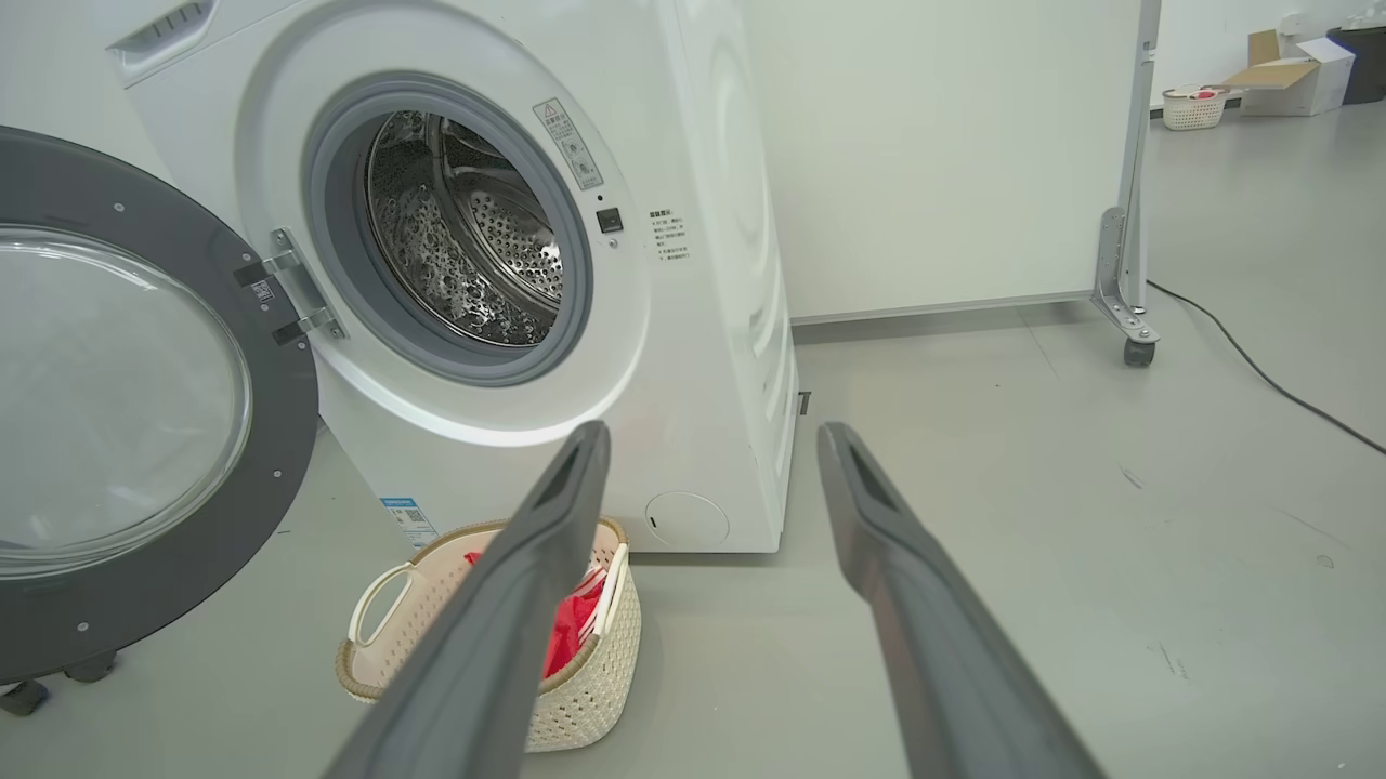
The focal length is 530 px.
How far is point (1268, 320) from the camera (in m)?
0.856
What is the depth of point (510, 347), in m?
0.642
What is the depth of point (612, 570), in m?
0.501
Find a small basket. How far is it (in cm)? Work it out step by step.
Position in the image: (1194, 107)
Endpoints: (1164, 108), (1223, 108)
Size in the image = 1223 - 1164 = 59 px
Real size ~ 22.2 cm
Distance from the camera = focal length * real size / size in the image = 530 * 22.2 / 59 = 199.4 cm
